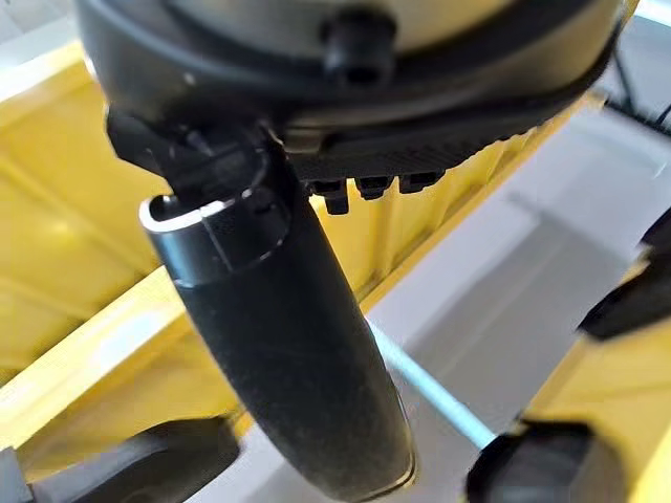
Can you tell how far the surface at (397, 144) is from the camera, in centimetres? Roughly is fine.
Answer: 7 centimetres, roughly.
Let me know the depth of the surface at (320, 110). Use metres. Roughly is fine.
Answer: I'd say 0.06 metres.
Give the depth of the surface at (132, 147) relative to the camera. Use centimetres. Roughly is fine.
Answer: Depth: 6 centimetres.
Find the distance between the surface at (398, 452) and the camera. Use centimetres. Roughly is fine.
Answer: 9 centimetres or so.
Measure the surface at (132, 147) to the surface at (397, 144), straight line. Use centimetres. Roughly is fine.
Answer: 5 centimetres or so.
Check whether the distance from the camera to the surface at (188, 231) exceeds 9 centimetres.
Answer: No
